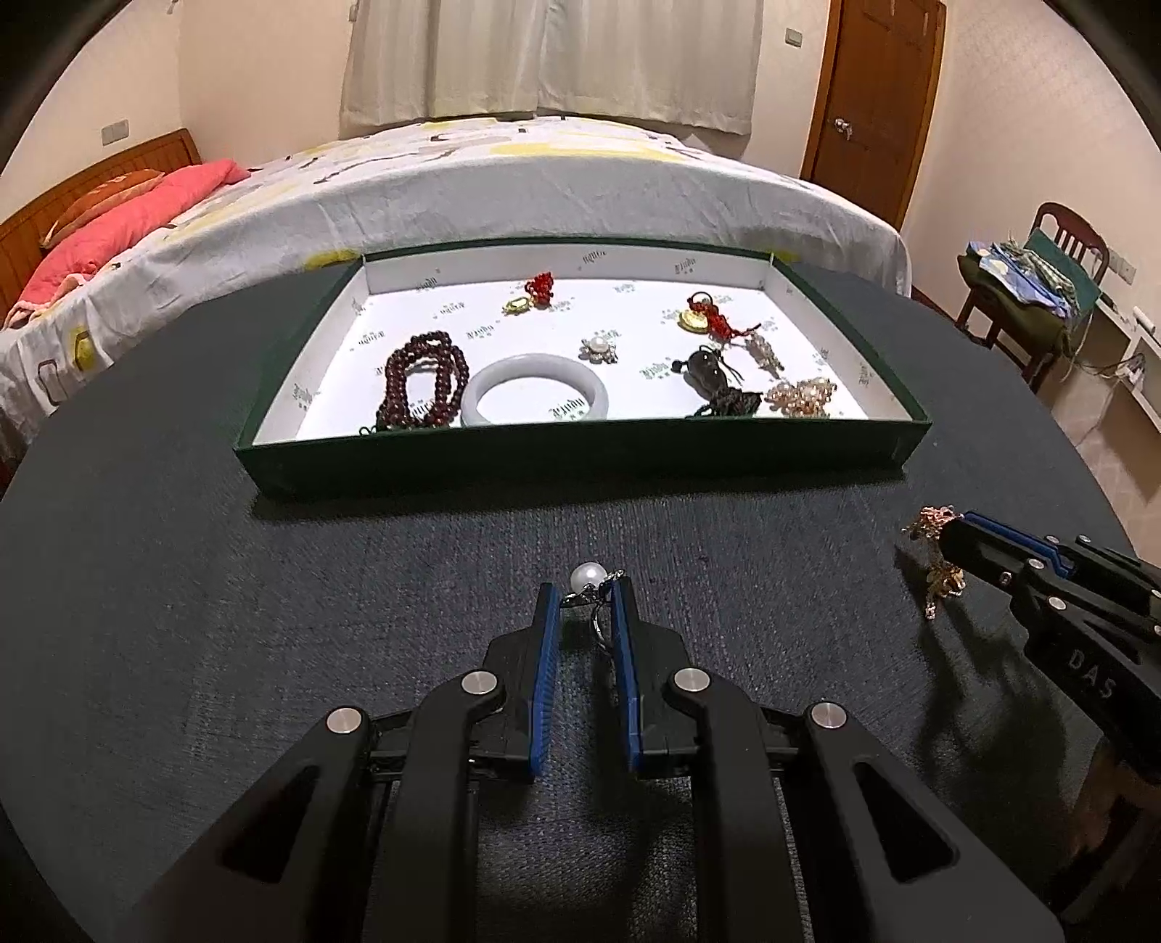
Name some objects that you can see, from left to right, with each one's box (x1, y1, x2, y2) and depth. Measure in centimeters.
1. bed: [0, 117, 911, 466], 40.6 cm
2. dark red bead bracelet: [374, 332, 469, 432], 19.2 cm
3. white bangle: [461, 353, 609, 427], 21.9 cm
4. silver brooch: [579, 336, 618, 364], 23.9 cm
5. silver brooch: [745, 333, 784, 379], 25.3 cm
6. gold brooch: [763, 377, 837, 418], 21.1 cm
7. gold brooch: [903, 506, 966, 621], 14.7 cm

